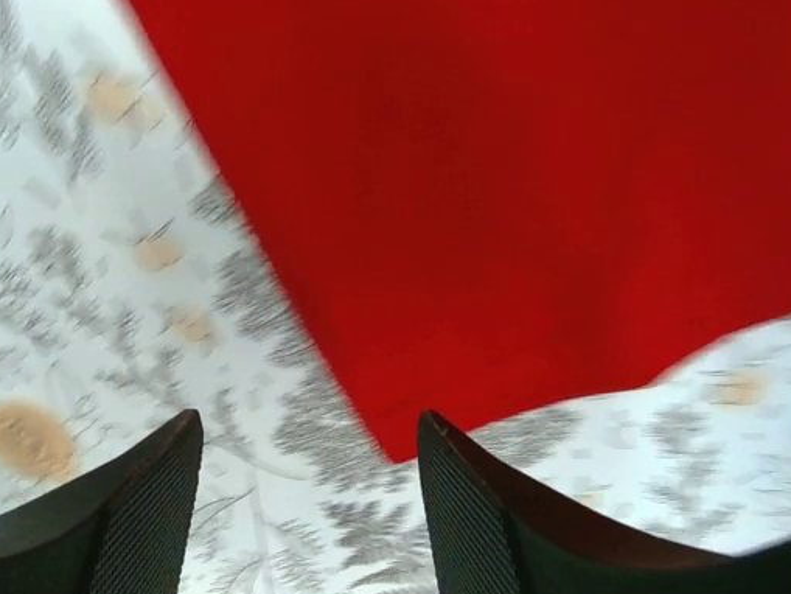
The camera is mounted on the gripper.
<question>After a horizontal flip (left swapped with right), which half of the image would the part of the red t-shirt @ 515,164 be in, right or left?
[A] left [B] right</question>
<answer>A</answer>
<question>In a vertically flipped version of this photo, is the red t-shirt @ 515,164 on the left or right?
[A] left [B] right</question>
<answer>B</answer>
